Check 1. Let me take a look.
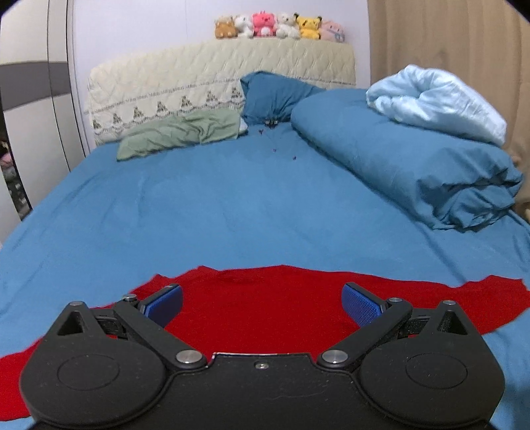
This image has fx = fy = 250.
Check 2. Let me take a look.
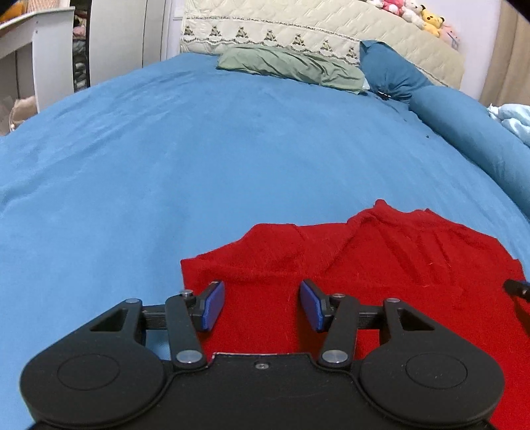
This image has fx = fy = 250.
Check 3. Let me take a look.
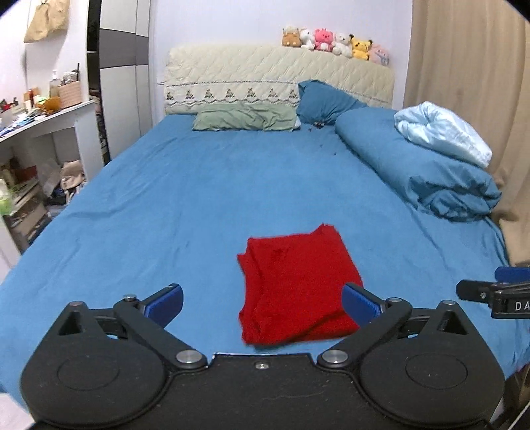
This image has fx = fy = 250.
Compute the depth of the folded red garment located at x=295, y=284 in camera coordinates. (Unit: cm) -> Estimated at 44.3 centimetres.
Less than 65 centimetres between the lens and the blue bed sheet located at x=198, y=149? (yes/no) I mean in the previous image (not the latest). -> Yes.
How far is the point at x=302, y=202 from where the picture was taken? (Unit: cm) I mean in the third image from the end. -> Depth: 58.4 centimetres.
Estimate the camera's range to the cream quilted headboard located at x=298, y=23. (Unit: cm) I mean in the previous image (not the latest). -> About 97.2 centimetres.
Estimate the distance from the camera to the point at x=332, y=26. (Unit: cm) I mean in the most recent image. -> The depth is 135.2 centimetres.
